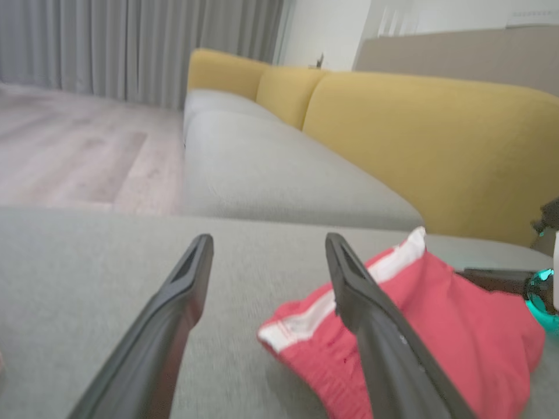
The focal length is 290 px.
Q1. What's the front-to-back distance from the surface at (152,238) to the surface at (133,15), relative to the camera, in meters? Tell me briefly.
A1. The extra depth of the surface at (133,15) over the surface at (152,238) is 2.53 meters.

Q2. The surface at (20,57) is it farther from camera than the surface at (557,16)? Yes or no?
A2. Yes.

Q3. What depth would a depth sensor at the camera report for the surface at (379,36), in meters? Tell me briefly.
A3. The distance from the camera to the surface at (379,36) is 1.58 meters.

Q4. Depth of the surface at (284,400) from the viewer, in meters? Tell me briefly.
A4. From where the picture was taken, the surface at (284,400) is about 0.17 meters away.

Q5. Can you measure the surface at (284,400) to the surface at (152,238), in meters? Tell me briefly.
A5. The Euclidean distance from the surface at (284,400) to the surface at (152,238) measures 0.21 meters.

